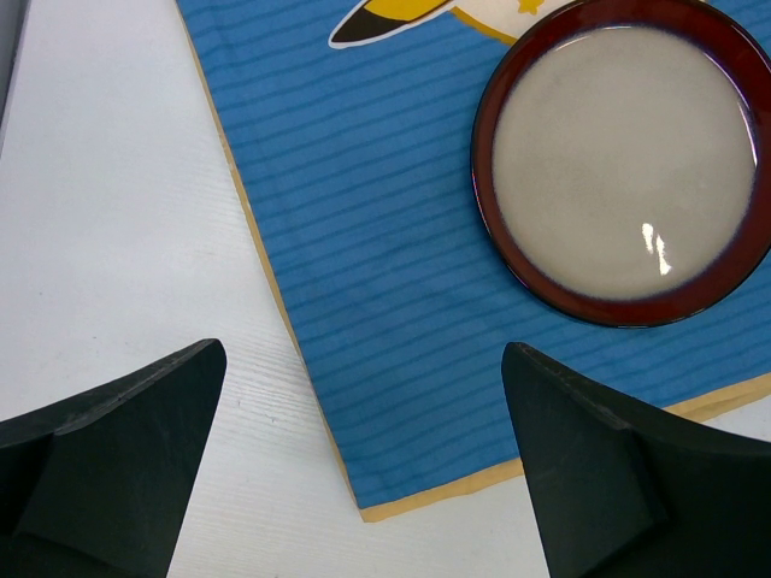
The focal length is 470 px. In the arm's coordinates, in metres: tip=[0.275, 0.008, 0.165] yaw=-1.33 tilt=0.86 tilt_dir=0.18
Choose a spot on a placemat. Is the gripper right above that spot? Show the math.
Placemat: at (343, 101)
Where the gripper would land: (355, 318)
Offset right in the picture ≈ -0.007 m
Offset up in the picture ≈ 0.134 m
Picture right, in the arm's axes = (cos(yaw), sin(yaw)) = (cos(-1.33), sin(-1.33)) = (0.238, -0.971)
Picture up, in the arm's axes = (-sin(yaw), cos(yaw)) = (0.971, 0.238)
Move = offset right × picture right + offset up × picture up = -0.007 × (0.238, -0.971) + 0.134 × (0.971, 0.238) = (0.128, 0.039) m
New position = tip + move = (0.275, 0.008) + (0.128, 0.039) = (0.403, 0.047) m
Distance to move = √(0.128² + 0.039²) = 0.134 m
Lined up (within 0.02 m)? 0.134 ≥ 0.02, so no
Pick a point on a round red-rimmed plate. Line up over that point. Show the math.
Round red-rimmed plate: at (622, 137)
Where the gripper would land: (355, 318)
Offset right in the picture ≈ 0.168 m
Offset up in the picture ≈ 0.114 m
Picture right, in the arm's axes = (cos(yaw), sin(yaw)) = (cos(-1.33), sin(-1.33)) = (0.238, -0.971)
Picture up, in the arm's axes = (-sin(yaw), cos(yaw)) = (0.971, 0.238)
Move = offset right × picture right + offset up × picture up = 0.168 × (0.238, -0.971) + 0.114 × (0.971, 0.238) = (0.151, -0.136) m
New position = tip + move = (0.275, 0.008) + (0.151, -0.136) = (0.426, -0.128) m
Distance to move = √(0.151² + (-0.136)²) = 0.203 m
Lined up before moving (within 0.02 m)? 0.203 ≥ 0.02, so no
